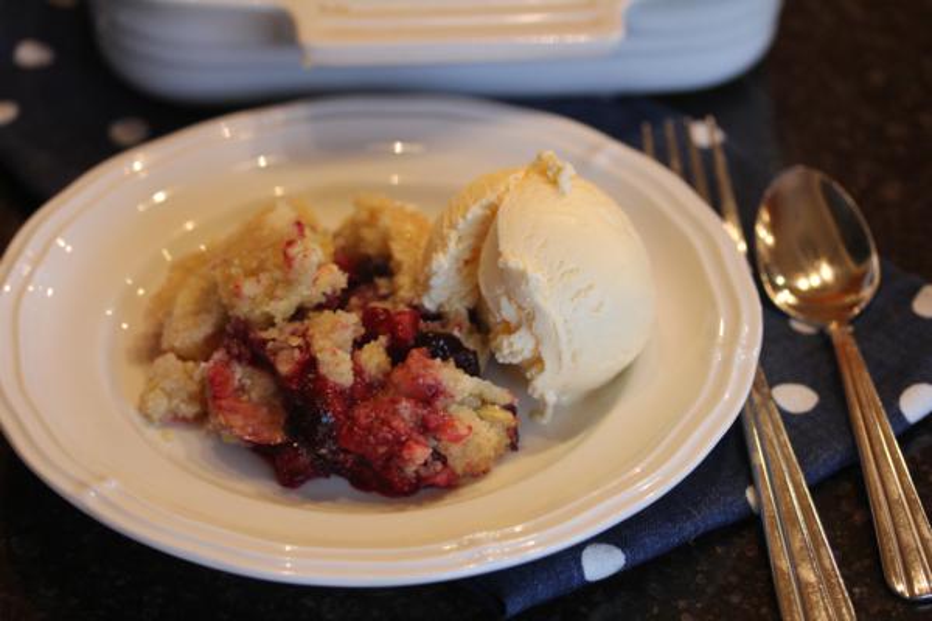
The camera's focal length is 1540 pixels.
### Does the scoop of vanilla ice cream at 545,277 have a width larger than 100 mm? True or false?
false

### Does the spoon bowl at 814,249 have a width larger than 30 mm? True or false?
true

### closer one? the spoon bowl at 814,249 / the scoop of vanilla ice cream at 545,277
the scoop of vanilla ice cream

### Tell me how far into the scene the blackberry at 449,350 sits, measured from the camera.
0.409 m

